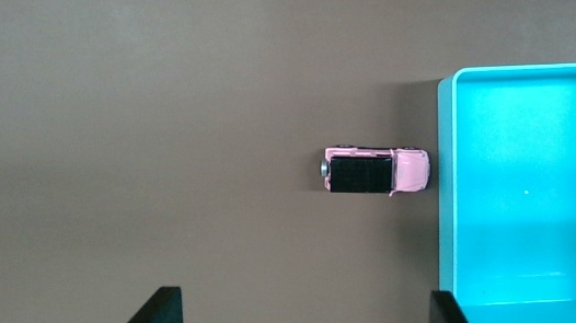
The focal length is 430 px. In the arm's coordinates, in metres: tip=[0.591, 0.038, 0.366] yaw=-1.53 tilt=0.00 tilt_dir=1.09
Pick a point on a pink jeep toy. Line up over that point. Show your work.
Pink jeep toy: pixel (350, 169)
Going straight down, the gripper lands at: (326, 162)
Offset right in the picture: about 0.028 m
Offset up in the picture: about -0.008 m
Picture right, in the arm's axes = (cos(yaw), sin(yaw)) = (cos(-1.53), sin(-1.53)) = (0.041, -0.999)
Picture up, in the arm's axes = (-sin(yaw), cos(yaw)) = (0.999, 0.041)
Move = offset right * picture right + offset up * picture up = 0.028 * (0.041, -0.999) + (-0.008) * (0.999, 0.041) = (-0.007, -0.028) m
Target = tip + move = (0.591, 0.038) + (-0.007, -0.028) = (0.584, 0.010) m
Length of the move = sqrt((-0.007)^2 + (-0.028)^2) = 0.029 m
Lined up already (within 0.02 m)? 0.029 >= 0.02, so no
